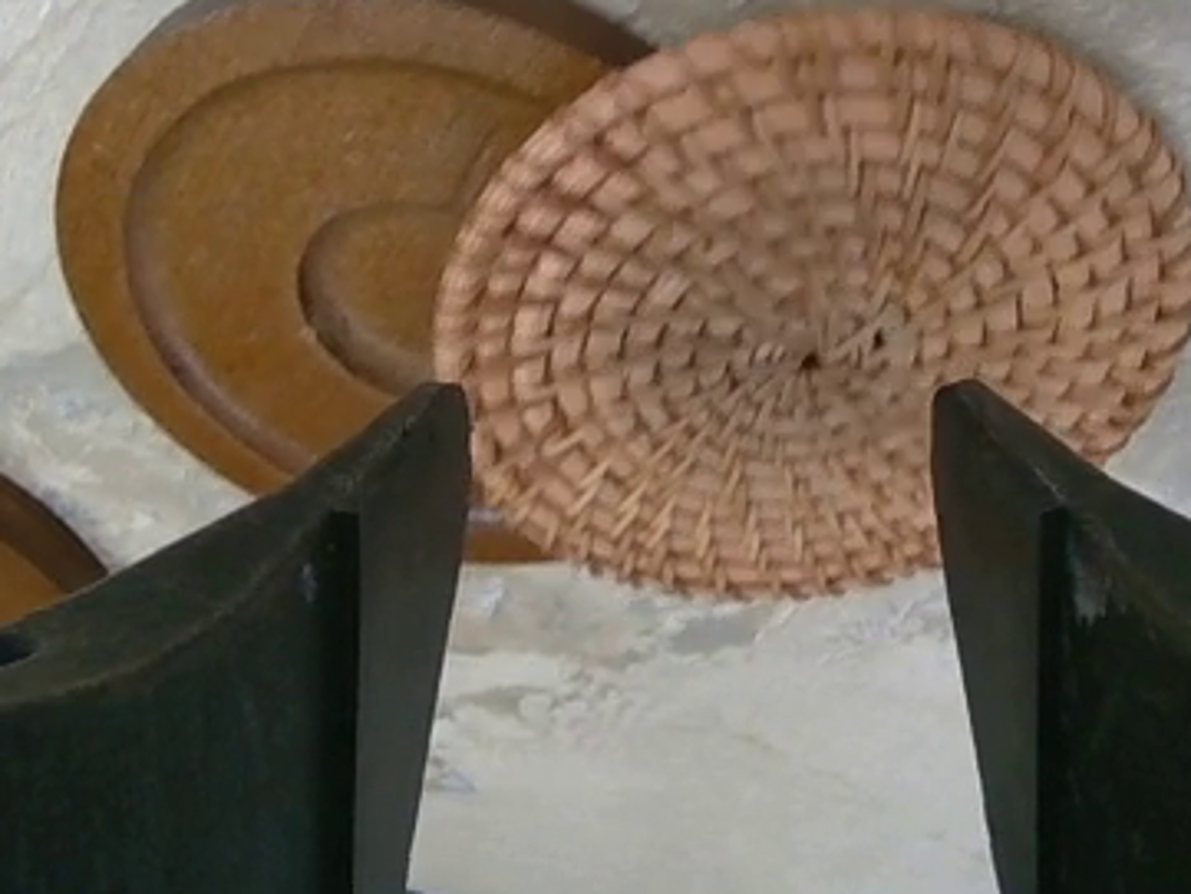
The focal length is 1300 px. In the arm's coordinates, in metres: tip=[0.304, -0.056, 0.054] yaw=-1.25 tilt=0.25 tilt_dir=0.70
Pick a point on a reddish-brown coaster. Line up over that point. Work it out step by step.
Reddish-brown coaster: pixel (272, 176)
Spot straight below the gripper: (717, 276)
Error right in the image ≈ -0.063 m
Error up in the image ≈ 0.004 m
Image right, in the arm's axes = (cos(yaw), sin(yaw)) = (cos(-1.25), sin(-1.25)) = (0.315, -0.949)
Image up, in the arm's axes = (-sin(yaw), cos(yaw)) = (0.949, 0.315)
Move = error right × image right + error up × image up = -0.063 × (0.315, -0.949) + 0.004 × (0.949, 0.315) = (-0.016, 0.061) m
Goal = tip + move = (0.304, -0.056) + (-0.016, 0.061) = (0.288, 0.005) m
Length of the move = √((-0.016)² + 0.061²) = 0.063 m
Lined up to begin with (within 0.02 m)? 0.063 ≥ 0.02, so no
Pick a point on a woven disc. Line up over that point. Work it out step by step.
Woven disc: pixel (806, 219)
Spot straight below the gripper: (717, 276)
Error right in the image ≈ 0.011 m
Error up in the image ≈ 0.008 m
Image right, in the arm's axes = (cos(yaw), sin(yaw)) = (cos(-1.25), sin(-1.25)) = (0.315, -0.949)
Image up, in the arm's axes = (-sin(yaw), cos(yaw)) = (0.949, 0.315)
Move = error right × image right + error up × image up = 0.011 × (0.315, -0.949) + 0.008 × (0.949, 0.315) = (0.011, -0.008) m
Goal = tip + move = (0.304, -0.056) + (0.011, -0.008) = (0.315, -0.064) m
Length of the move = √(0.011² + (-0.008)²) = 0.014 m
Lined up to begin with (within 0.02 m)? 0.014 < 0.02, so yes
